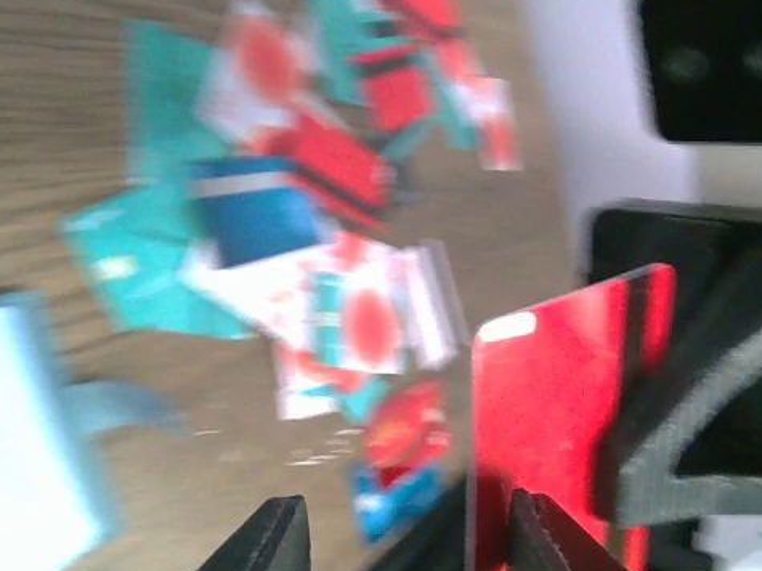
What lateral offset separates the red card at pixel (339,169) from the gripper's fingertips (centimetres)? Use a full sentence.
The arm's lateral step to align the jaws with the red card at pixel (339,169) is 4.2 centimetres to the left.

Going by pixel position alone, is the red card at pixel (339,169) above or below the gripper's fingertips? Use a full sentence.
The red card at pixel (339,169) appears above the gripper's fingertips in the image.

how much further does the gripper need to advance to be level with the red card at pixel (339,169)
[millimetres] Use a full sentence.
Along where the gripper points, the separation between its tips and the red card at pixel (339,169) is 323 millimetres.

